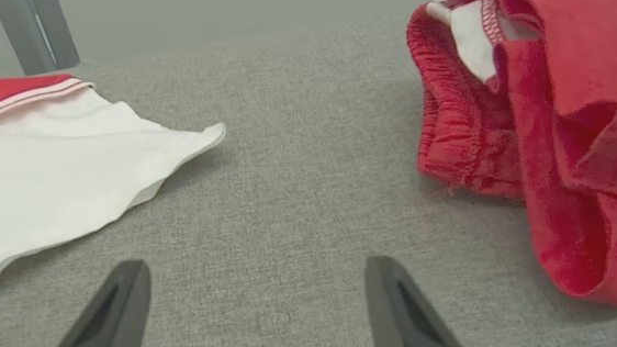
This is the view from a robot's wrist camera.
I need to know which is nearer the camera, point (x=382, y=93) or point (x=35, y=189). point (x=35, y=189)
I need to know if point (x=212, y=304) is closer than 40 cm to the camera. yes
Please report the distance between the lens and point (x=276, y=241). [centimetres] 20.4
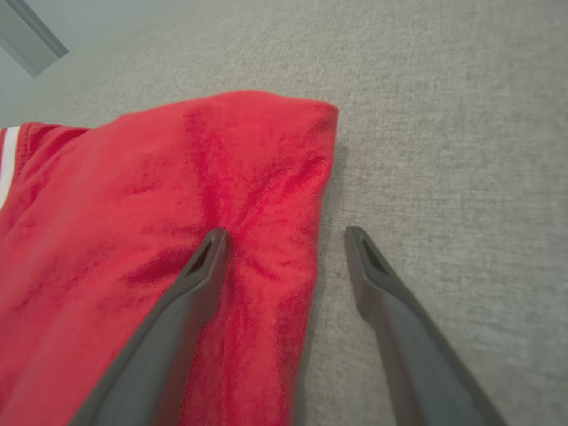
I need to know which is nearer the camera, point (x=316, y=204) or point (x=182, y=82). point (x=316, y=204)
I need to know if point (x=188, y=111) is closer than 6 cm to the camera. no
Please report the distance between the lens and point (x=411, y=392). [centimetres] 6.0
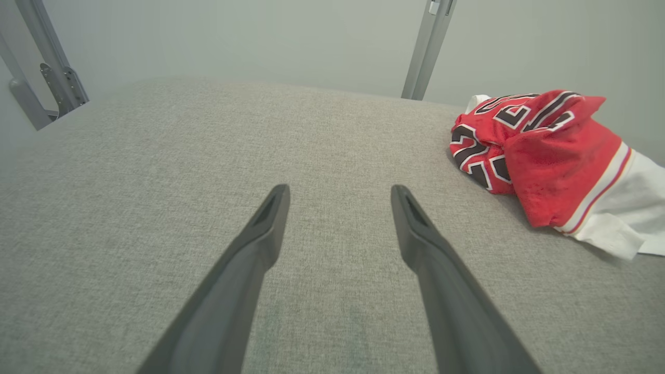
I need to know which is nearer the camera, point (x=416, y=163) or point (x=470, y=256). point (x=470, y=256)
I need to know if point (x=429, y=121) is closer than 60 cm to the camera. yes
Please report the distance between the lens and point (x=520, y=18). [centimetres] 60.6
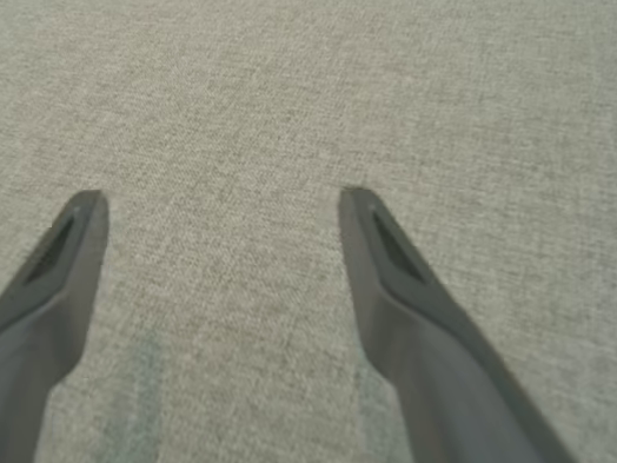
I need to know which is nearer the camera, point (x=298, y=308) or point (x=355, y=32). point (x=298, y=308)
I need to know if point (x=571, y=177) is closer than 10 cm to the camera. no
Please report the distance between the lens and point (x=360, y=405). [centimetres] 12.0
